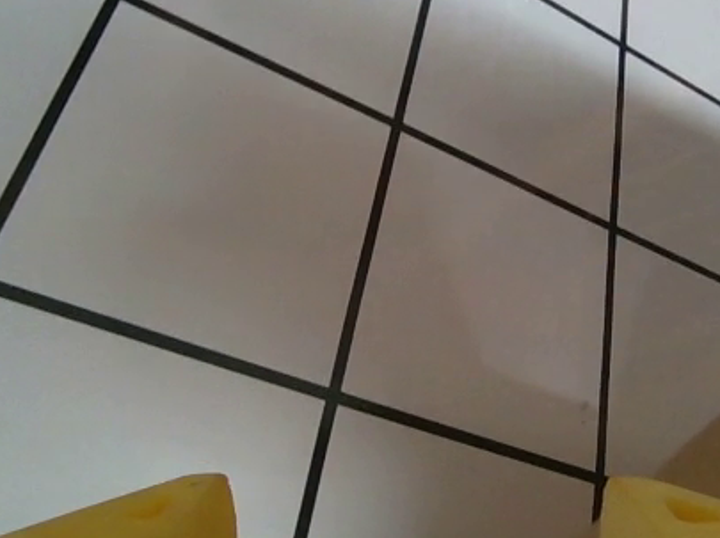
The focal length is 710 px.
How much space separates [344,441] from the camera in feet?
0.670

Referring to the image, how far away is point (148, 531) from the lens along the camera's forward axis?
77 mm

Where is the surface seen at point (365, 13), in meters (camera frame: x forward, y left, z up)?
(0.261, -0.002, 0.096)

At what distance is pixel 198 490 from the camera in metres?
0.086

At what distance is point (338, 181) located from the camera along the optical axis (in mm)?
232

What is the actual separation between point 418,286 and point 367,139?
0.054 m

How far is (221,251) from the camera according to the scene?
20.8 cm

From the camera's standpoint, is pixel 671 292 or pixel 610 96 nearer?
pixel 671 292

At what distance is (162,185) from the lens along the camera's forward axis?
0.207 meters

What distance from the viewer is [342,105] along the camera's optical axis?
9.56 inches

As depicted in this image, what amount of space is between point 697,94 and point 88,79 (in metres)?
0.276

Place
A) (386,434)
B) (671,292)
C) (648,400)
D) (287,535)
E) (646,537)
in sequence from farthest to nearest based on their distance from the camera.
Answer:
(671,292), (648,400), (386,434), (287,535), (646,537)

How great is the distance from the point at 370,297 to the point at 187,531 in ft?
0.486

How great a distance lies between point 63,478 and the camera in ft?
0.569

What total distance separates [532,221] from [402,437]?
0.099m

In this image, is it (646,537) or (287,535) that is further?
(287,535)

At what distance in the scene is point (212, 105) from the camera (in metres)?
0.222

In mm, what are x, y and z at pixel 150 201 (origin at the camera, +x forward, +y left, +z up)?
(204, 59, 19)

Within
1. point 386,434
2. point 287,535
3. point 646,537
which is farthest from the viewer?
point 386,434

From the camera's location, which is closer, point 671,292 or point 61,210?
point 61,210

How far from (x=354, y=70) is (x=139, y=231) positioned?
0.098 m

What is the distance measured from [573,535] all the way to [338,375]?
0.094 metres

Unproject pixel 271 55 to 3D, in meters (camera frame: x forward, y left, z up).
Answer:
(0.237, 0.030, 0.072)
